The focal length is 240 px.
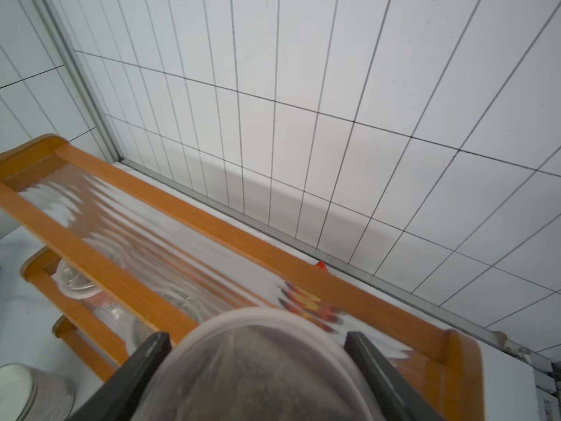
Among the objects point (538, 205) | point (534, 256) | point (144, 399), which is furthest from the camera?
point (534, 256)

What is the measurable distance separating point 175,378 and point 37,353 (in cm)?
54.8

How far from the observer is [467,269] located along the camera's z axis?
426 mm

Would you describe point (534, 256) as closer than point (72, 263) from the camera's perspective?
No

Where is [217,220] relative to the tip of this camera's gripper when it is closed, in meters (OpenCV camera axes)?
(-0.055, -0.041, 0.136)

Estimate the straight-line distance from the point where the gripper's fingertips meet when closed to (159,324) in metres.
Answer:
0.11

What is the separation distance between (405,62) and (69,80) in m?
0.82

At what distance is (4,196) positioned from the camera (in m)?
0.23

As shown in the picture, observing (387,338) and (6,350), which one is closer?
(387,338)

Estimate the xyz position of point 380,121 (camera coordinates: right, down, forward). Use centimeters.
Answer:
(14.0, -11.8, 35.0)

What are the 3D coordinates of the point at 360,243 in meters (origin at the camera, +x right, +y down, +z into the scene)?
(0.163, 0.064, 0.510)

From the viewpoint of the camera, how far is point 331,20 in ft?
0.99

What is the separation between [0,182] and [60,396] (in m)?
0.31

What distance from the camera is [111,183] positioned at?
26.2 cm

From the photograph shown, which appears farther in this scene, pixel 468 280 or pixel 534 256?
pixel 468 280

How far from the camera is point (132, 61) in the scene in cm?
50.5

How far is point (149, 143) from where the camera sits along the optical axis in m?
0.67

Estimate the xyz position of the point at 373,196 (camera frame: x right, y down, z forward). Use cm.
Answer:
(16.0, -2.2, 43.1)

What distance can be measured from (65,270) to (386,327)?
0.35m

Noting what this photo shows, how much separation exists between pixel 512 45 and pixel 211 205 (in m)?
0.61

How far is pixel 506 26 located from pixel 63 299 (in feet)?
1.93

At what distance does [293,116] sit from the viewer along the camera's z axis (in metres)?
0.41

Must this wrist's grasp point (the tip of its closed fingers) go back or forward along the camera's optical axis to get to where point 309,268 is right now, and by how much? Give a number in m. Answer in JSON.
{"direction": "forward", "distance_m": 0.108}

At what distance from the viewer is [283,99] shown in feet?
1.30

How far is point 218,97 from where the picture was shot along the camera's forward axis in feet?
1.50

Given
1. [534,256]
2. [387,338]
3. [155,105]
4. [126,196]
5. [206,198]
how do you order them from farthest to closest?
[206,198]
[155,105]
[534,256]
[126,196]
[387,338]

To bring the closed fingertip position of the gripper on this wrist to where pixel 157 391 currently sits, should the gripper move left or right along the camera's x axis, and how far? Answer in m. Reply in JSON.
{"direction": "left", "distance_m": 0.030}
